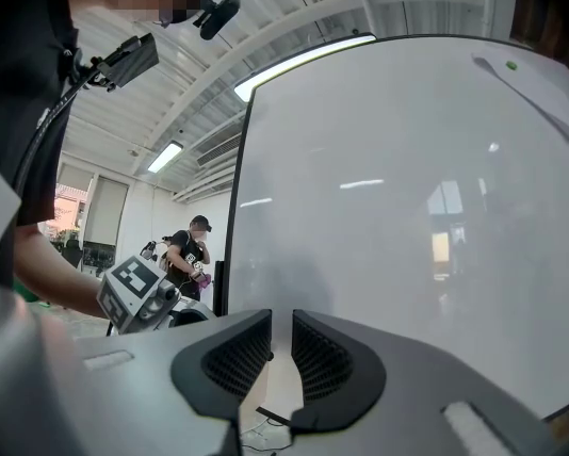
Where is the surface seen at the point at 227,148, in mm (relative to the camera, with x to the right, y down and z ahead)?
(-778, -1097, 2024)

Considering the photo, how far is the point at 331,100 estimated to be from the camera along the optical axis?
283 millimetres

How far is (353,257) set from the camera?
220mm

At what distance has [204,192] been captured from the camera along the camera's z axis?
3.235m

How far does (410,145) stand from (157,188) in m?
4.580

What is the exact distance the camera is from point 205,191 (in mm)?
3197

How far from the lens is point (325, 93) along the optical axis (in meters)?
0.294

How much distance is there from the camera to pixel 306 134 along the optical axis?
0.983 feet

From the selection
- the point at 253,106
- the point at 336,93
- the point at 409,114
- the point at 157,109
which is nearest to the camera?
the point at 409,114

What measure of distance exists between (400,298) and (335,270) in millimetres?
99

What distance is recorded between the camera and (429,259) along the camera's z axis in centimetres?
16.7

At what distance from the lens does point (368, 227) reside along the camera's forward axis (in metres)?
0.217

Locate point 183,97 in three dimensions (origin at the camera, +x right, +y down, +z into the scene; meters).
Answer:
(-1.052, -1.391, 1.263)

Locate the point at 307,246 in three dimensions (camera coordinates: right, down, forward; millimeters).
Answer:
(37, 30, 259)

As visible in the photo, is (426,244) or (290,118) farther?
(290,118)

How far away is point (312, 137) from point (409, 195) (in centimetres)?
20.2

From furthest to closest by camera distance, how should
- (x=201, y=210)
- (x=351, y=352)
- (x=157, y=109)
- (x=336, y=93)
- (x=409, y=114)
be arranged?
1. (x=201, y=210)
2. (x=157, y=109)
3. (x=336, y=93)
4. (x=409, y=114)
5. (x=351, y=352)

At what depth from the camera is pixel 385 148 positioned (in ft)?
0.718

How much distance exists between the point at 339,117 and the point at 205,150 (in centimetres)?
270.8

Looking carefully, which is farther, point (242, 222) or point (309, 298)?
point (242, 222)

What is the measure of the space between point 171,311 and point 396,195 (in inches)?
14.66

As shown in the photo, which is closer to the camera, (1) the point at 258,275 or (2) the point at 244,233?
(1) the point at 258,275

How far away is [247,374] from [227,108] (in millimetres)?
2221
